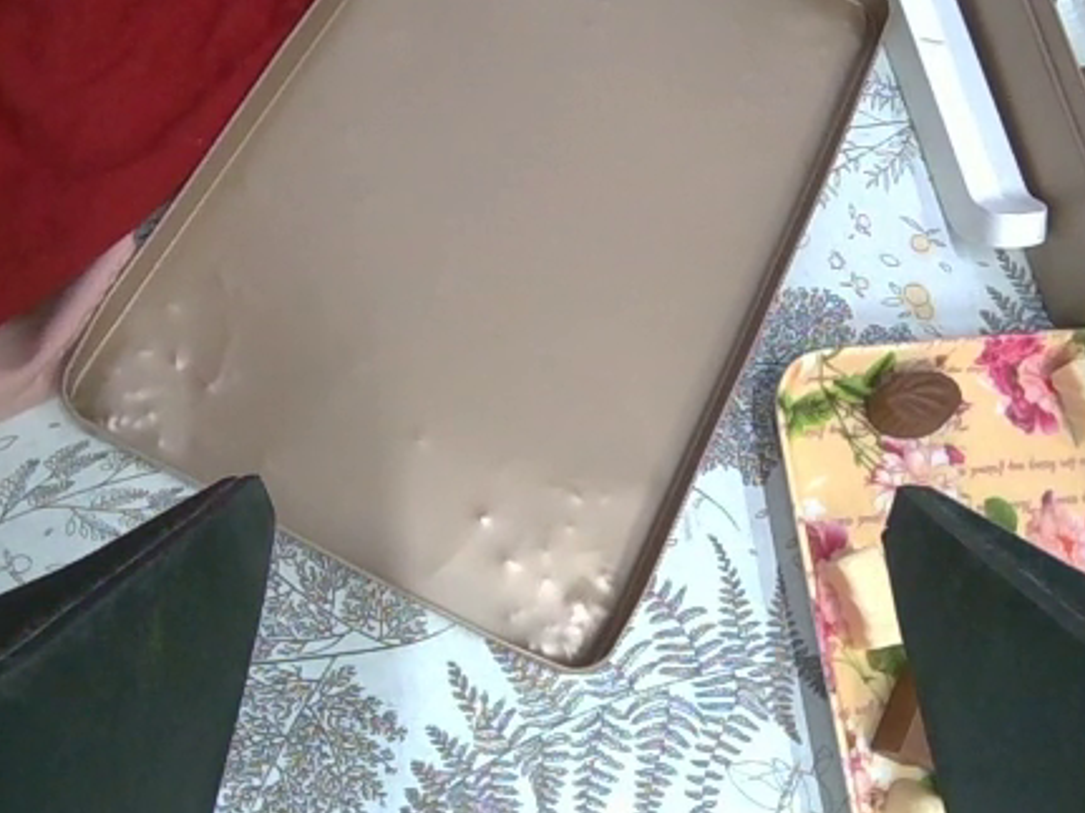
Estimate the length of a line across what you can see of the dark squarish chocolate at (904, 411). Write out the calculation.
Physical span ~ 3.4 cm
Endpoints: (882, 433), (943, 373)
Span in the image = sqrt((943 - 882)**2 + (433 - 373)**2) = 86 px
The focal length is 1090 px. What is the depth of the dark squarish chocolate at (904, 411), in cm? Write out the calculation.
Distance = focal length * physical span / span in the image = 1090 * 3.4 / 86 = 43.1 cm
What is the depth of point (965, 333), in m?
0.45
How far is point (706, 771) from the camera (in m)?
0.37
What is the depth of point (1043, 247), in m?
0.45
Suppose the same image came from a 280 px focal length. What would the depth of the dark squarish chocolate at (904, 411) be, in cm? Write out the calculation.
Distance = focal length * physical span / span in the image = 280 * 3.4 / 86 = 11.1 cm
